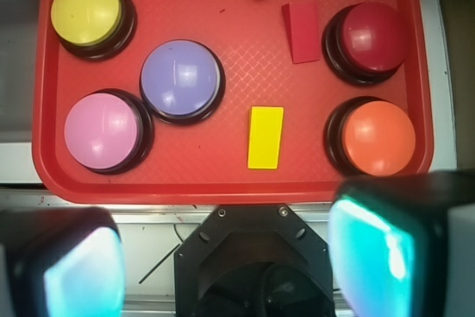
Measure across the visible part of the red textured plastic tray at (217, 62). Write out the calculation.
Actual size ≈ 40.4 cm
Endpoints: (37, 62), (425, 62)
Apparent size = 425 - 37 = 388 px
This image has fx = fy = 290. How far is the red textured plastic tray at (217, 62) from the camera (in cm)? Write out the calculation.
Distance from the camera = focal length * actual size / apparent size = 290 * 40.4 / 388 = 30.2 cm
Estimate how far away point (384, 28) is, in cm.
27.0
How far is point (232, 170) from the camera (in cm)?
29.0
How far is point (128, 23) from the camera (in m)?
0.286
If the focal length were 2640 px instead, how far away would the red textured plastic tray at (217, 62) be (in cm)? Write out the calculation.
Distance from the camera = focal length * actual size / apparent size = 2640 * 40.4 / 388 = 274.9 cm
